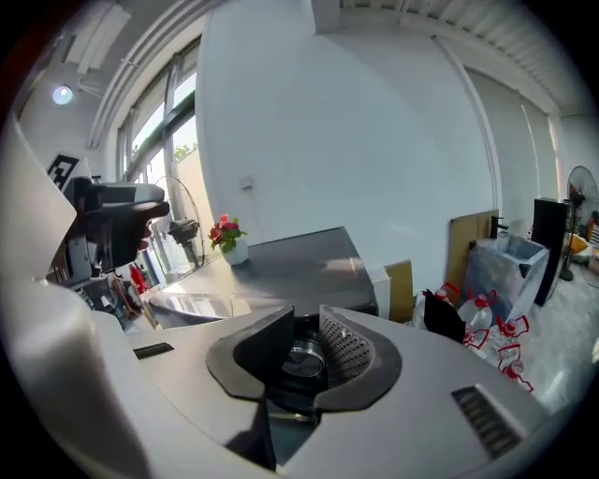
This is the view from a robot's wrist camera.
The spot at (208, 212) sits 53 inches from the camera.
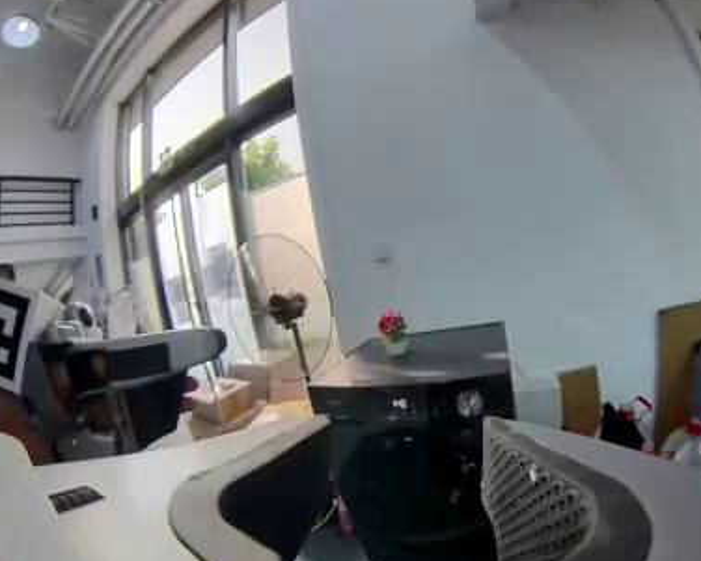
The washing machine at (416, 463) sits 27 inches from the camera.
